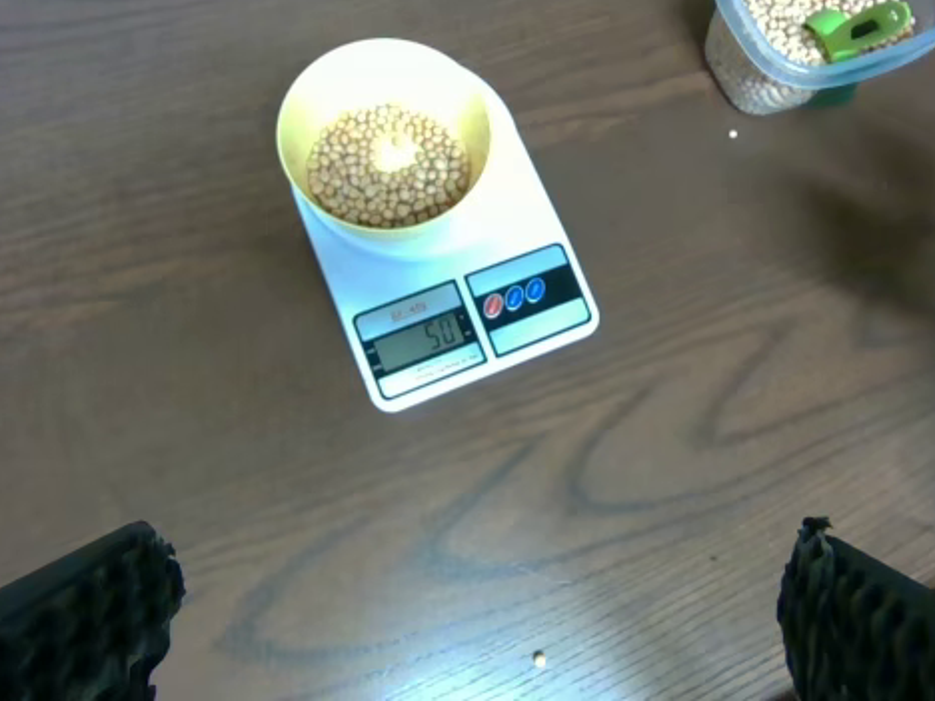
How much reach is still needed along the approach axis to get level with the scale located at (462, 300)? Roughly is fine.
approximately 30 centimeters
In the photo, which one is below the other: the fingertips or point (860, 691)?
point (860, 691)
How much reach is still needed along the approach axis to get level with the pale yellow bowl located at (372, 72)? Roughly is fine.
approximately 34 centimeters
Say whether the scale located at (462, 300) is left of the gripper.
yes
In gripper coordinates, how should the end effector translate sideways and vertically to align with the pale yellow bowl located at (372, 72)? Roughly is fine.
left 7 centimeters; up 5 centimeters
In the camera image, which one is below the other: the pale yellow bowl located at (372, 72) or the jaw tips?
the jaw tips
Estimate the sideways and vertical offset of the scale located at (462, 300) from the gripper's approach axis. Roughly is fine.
left 2 centimeters; down 8 centimeters
